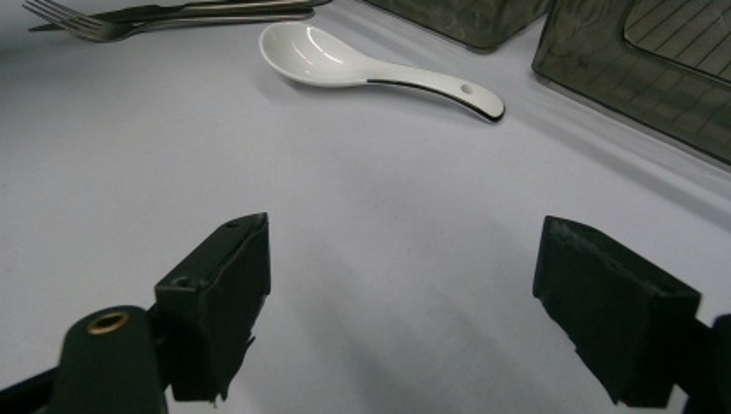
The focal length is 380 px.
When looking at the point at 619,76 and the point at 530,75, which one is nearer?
the point at 619,76

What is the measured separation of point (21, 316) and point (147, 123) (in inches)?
4.31

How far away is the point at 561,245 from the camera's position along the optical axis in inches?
3.15

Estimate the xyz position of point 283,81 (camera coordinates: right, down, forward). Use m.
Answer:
(-0.047, -0.072, 0.217)

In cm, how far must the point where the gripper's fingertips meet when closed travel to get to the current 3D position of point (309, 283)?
4.5

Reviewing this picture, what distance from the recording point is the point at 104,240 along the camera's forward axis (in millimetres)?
160

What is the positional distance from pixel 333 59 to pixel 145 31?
163mm

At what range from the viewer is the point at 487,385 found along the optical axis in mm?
113

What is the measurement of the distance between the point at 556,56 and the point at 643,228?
0.299 ft

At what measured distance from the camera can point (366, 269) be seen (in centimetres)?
14.0

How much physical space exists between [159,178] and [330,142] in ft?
0.274

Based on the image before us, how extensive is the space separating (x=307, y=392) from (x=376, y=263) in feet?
0.163

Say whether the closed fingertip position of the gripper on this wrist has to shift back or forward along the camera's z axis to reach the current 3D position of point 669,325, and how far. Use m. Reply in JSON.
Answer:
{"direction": "back", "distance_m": 0.053}

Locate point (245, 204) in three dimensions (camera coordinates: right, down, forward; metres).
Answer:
(-0.052, -0.001, 0.164)

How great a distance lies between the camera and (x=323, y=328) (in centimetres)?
12.8

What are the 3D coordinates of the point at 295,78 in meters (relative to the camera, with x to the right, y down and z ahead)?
(-0.036, -0.067, 0.195)

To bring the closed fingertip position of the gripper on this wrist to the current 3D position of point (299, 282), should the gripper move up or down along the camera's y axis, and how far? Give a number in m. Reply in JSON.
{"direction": "down", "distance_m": 0.021}

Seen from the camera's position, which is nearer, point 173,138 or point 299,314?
point 299,314

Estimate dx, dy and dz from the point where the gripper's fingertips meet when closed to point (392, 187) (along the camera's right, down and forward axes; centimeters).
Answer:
(0.3, -1.5, 5.1)

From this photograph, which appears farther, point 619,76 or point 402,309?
point 619,76

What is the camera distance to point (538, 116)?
0.181 m

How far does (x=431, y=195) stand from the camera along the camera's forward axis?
15.8 cm

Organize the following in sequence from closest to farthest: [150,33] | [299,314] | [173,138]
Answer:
[299,314], [173,138], [150,33]

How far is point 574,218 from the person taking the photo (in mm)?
146

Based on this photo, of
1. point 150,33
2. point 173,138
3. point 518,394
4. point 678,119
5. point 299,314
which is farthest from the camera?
point 150,33

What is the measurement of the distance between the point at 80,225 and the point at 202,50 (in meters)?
0.139

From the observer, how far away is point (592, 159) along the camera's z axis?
16.3 cm
